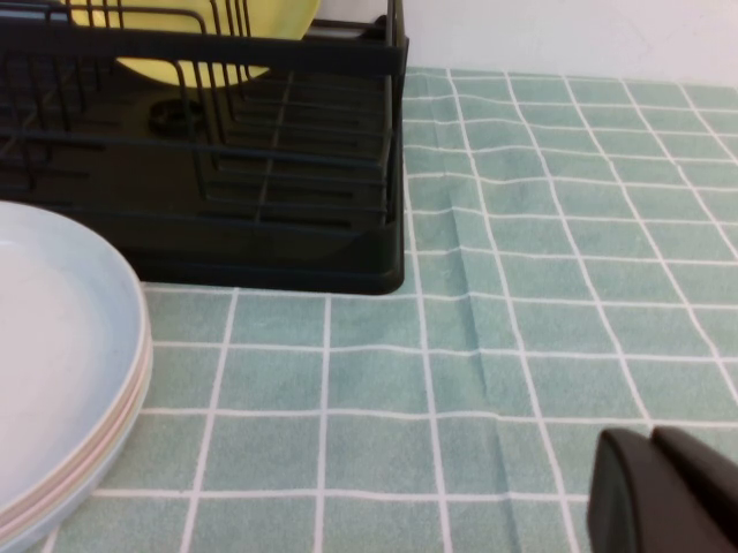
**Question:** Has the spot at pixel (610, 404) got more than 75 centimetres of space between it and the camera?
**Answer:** no

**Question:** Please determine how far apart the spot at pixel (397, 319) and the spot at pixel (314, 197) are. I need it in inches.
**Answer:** 4.0 inches

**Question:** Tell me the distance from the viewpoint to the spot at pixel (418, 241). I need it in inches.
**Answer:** 15.8 inches

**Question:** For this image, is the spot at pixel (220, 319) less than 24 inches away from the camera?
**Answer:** yes

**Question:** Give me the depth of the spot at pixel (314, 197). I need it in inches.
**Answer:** 16.1 inches

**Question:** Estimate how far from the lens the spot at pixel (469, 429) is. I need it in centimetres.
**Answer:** 30.1 centimetres

